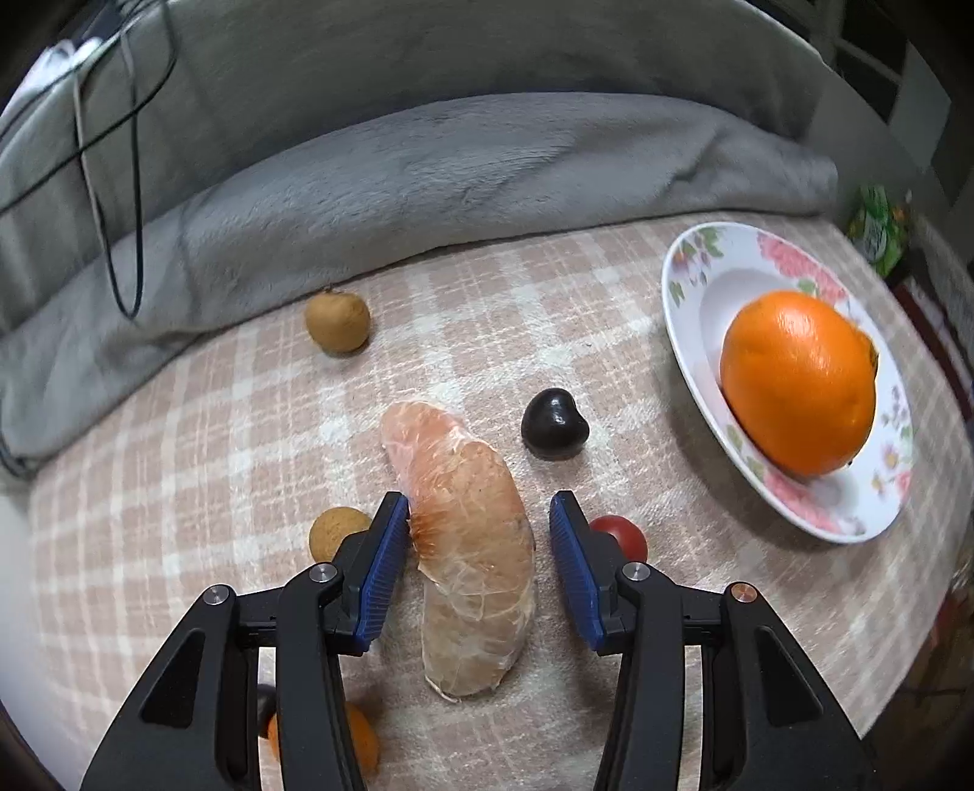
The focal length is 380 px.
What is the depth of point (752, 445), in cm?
11.3
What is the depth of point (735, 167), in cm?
19.3
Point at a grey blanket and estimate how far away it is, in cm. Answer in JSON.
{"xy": [366, 196], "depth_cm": 15.1}
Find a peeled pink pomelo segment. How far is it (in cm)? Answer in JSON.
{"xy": [468, 522], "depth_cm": 10.4}
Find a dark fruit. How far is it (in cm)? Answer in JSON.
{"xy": [553, 426], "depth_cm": 12.6}
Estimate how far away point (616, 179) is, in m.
0.187
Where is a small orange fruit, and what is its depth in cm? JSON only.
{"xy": [796, 369], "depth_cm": 8.9}
